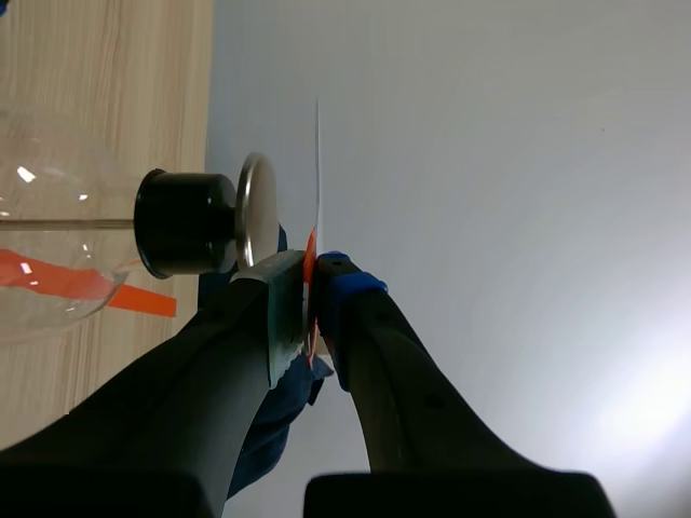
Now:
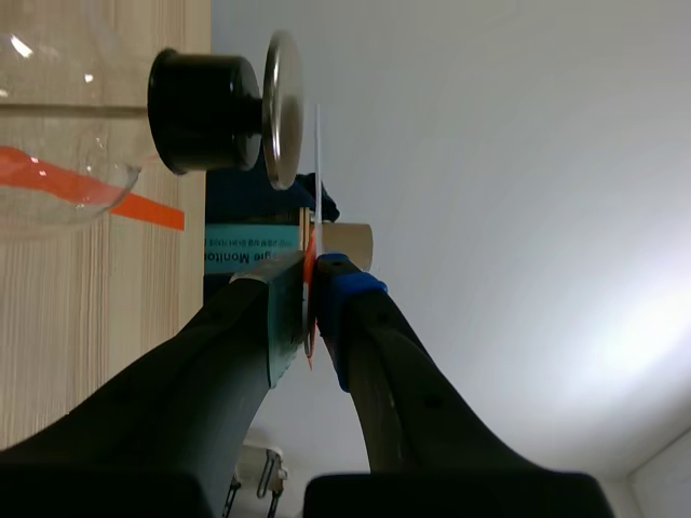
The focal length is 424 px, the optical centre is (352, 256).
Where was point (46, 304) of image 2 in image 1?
[29, 407]
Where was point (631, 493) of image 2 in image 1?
out of view
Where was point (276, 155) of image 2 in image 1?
[249, 259]
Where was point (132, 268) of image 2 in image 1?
[121, 365]
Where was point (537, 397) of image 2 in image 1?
hidden
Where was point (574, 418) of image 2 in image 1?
hidden
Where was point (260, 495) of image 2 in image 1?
out of view
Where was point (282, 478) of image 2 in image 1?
out of view
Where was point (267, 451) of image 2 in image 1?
out of view
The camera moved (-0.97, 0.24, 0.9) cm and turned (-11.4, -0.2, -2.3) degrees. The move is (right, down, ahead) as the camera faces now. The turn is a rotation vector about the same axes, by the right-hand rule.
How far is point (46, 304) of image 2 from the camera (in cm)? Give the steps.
Match in image 1: (29, 407)
Lens distortion: small
Without the rotation = (29, 407) rotated by (11.4, 0.2, 2.3) degrees = (42, 305)
Shift in x = 42 - 46 = -4 px, too small to triangulate
Estimated depth ~ 23.8 cm
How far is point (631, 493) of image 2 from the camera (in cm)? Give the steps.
Match in image 1: out of view, so can't triangulate
Estimated depth ~ 216.0 cm
